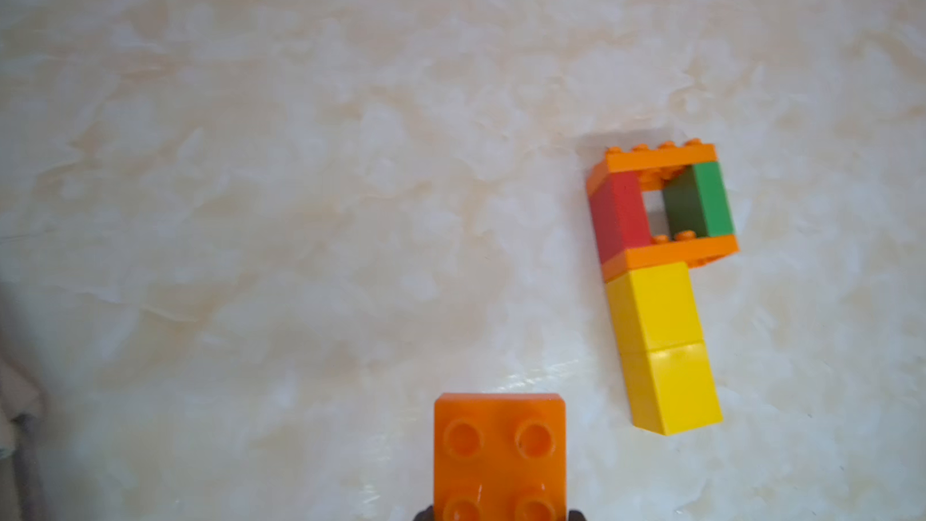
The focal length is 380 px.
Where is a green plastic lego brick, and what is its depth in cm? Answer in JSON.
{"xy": [697, 209], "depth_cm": 21.0}
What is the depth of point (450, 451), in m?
0.09
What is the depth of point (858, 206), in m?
0.26
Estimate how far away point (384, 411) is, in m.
0.20
